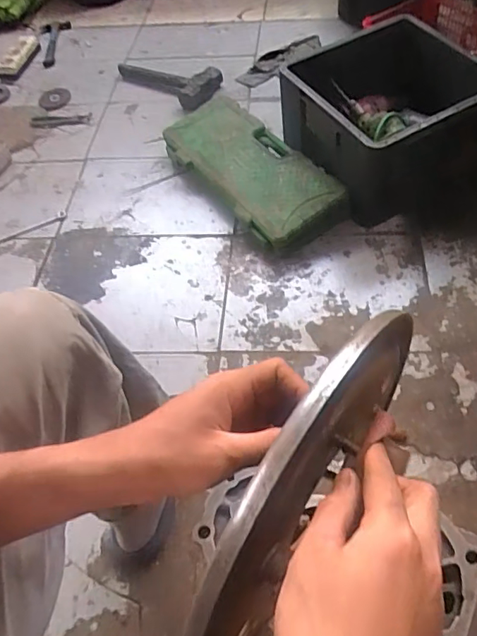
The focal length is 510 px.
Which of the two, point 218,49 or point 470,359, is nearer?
point 470,359

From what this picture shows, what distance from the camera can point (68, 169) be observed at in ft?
4.227

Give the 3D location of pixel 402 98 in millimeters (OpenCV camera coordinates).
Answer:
(392, -525, 1181)

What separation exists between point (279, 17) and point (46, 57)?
0.739 m

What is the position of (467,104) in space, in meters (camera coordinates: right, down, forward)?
(0.444, -0.416, 0.948)

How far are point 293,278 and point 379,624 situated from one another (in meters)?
0.864

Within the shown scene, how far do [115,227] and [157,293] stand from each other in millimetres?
225

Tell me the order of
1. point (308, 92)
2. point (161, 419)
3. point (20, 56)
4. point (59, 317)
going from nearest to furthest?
1. point (161, 419)
2. point (59, 317)
3. point (308, 92)
4. point (20, 56)

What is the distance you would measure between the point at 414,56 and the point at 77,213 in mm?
844

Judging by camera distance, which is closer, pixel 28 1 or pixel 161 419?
pixel 161 419

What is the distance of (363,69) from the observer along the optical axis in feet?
3.682

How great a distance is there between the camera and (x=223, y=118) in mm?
1206

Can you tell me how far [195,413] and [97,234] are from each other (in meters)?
0.935

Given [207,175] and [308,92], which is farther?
[207,175]

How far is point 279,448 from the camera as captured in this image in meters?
0.269

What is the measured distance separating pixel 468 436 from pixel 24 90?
55.62 inches

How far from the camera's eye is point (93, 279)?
1.091 metres

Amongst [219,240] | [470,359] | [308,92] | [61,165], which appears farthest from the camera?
[61,165]

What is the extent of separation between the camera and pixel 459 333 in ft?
3.036

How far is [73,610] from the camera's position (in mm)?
751

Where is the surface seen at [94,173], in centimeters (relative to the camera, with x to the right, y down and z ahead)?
(-34.4, -35.0, 127.1)

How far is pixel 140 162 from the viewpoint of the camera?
4.155 feet

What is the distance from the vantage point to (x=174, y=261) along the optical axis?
1101mm
